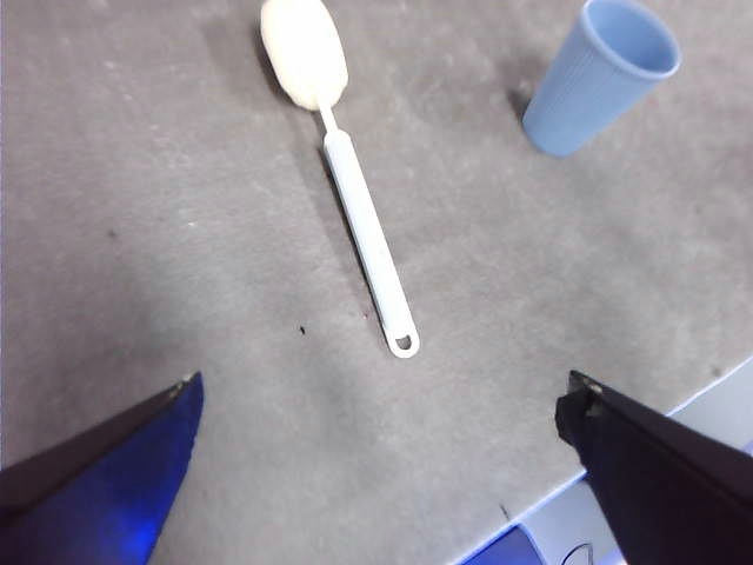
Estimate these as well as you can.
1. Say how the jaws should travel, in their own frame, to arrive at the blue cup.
right 15.0 cm; up 8.1 cm; forward 29.7 cm
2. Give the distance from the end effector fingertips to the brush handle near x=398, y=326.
around 21.4 cm
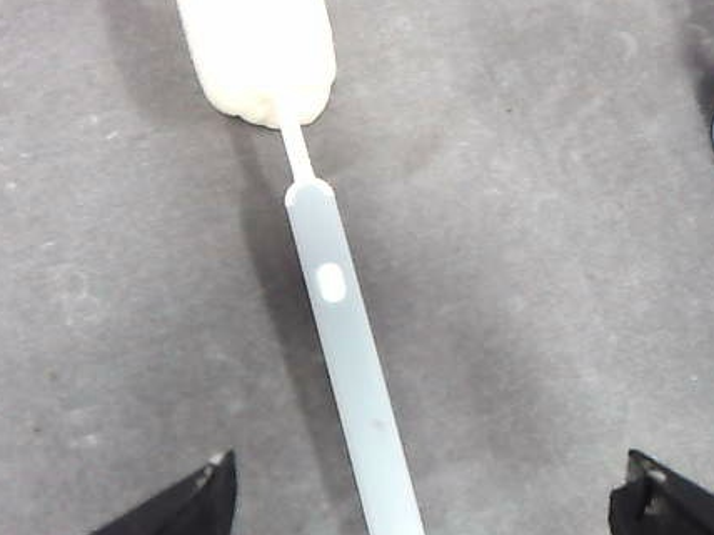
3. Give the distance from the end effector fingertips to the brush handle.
around 14.8 cm
